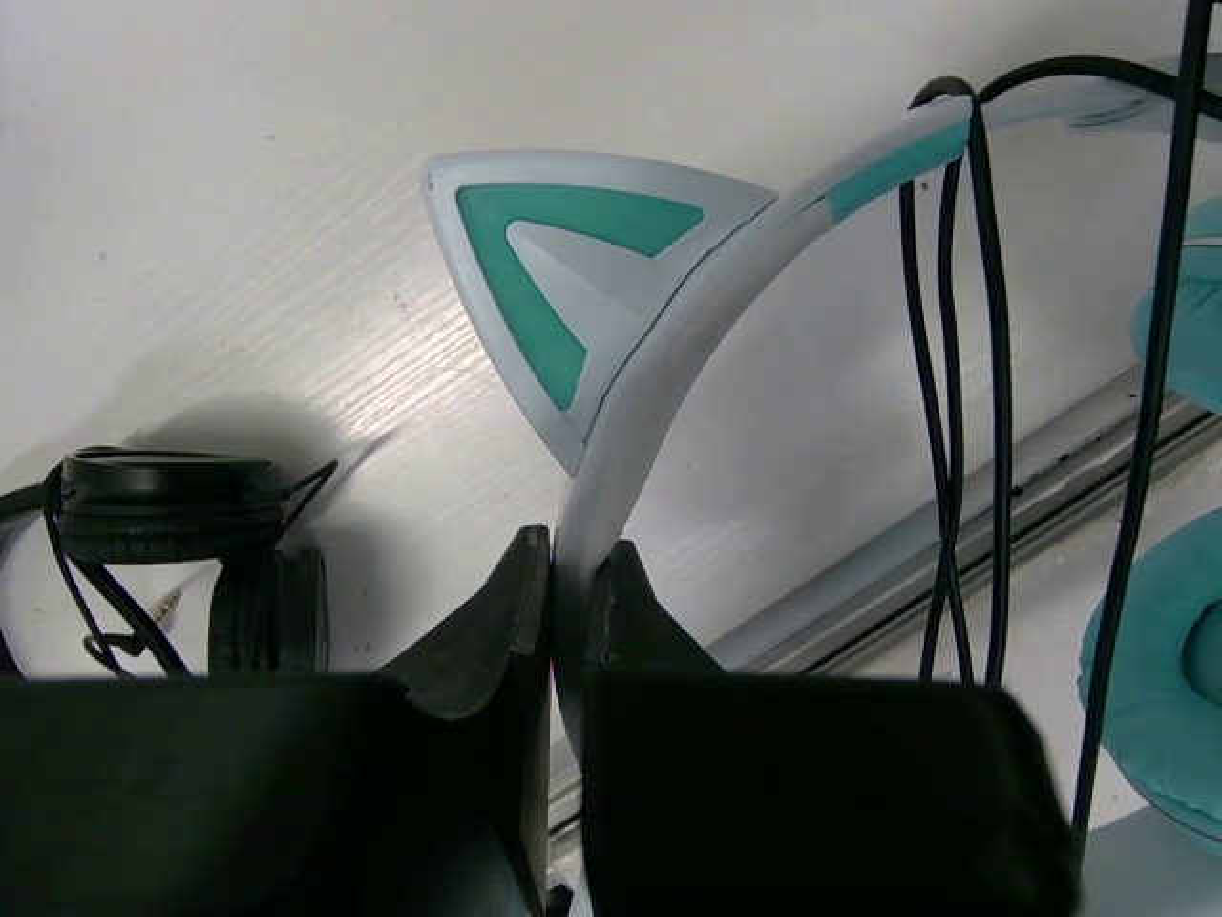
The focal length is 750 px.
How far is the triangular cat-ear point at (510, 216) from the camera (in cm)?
11.0
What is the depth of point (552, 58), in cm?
26.5
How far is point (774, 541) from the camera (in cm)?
30.4
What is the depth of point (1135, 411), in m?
0.30
